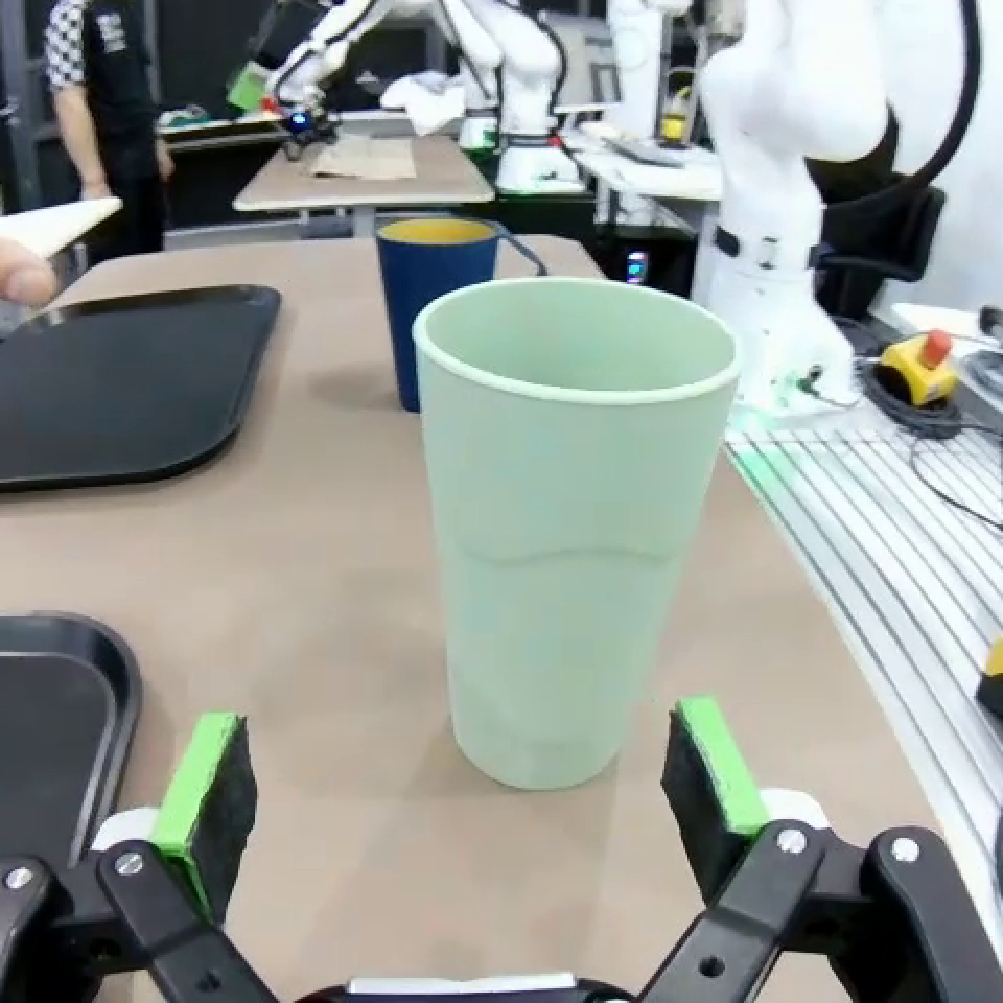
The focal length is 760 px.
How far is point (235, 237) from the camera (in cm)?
388.7
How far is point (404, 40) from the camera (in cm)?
383.8
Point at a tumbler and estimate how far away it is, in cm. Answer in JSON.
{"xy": [569, 533], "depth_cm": 18.2}
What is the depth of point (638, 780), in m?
0.257
